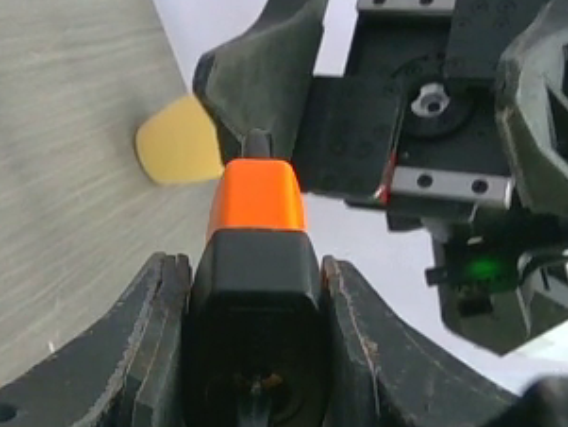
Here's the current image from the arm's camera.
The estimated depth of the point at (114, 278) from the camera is 58 cm.
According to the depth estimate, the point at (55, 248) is 52 cm from the camera.
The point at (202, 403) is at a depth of 12 cm.
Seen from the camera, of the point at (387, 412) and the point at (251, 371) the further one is the point at (251, 371).
